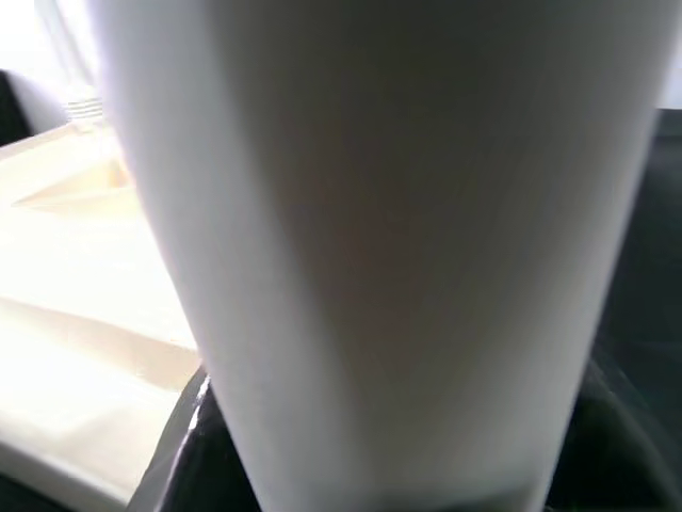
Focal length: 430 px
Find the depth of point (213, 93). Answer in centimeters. 4.5 cm from the camera.
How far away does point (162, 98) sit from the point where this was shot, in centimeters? 4.7 cm or so.
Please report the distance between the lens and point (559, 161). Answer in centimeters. 4.8 cm or so.
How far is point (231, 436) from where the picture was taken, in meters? 0.062 m, roughly.
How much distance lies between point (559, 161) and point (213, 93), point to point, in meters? Estimated: 0.038 m.
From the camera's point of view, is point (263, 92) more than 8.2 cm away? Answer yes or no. No
